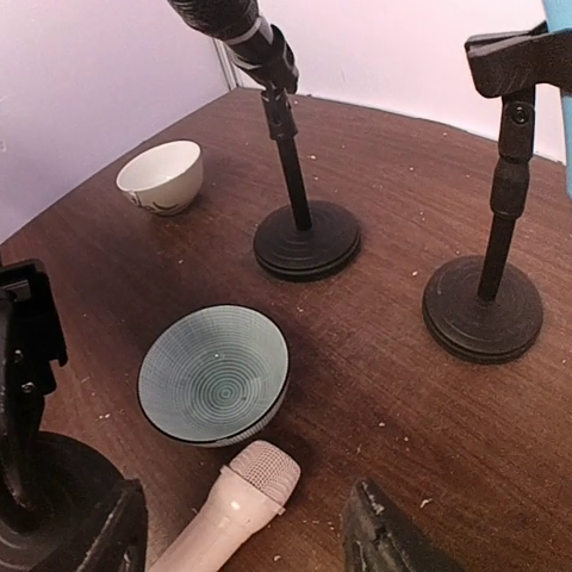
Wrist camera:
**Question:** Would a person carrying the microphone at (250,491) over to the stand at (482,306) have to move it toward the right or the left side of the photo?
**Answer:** right

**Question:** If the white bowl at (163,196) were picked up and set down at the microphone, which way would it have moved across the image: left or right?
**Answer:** right

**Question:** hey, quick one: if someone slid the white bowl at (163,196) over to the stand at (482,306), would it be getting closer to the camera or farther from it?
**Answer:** closer

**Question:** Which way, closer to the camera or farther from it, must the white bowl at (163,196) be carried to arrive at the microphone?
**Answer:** closer

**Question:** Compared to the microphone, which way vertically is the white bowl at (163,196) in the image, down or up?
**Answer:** up

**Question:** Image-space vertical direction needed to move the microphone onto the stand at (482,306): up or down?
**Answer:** up

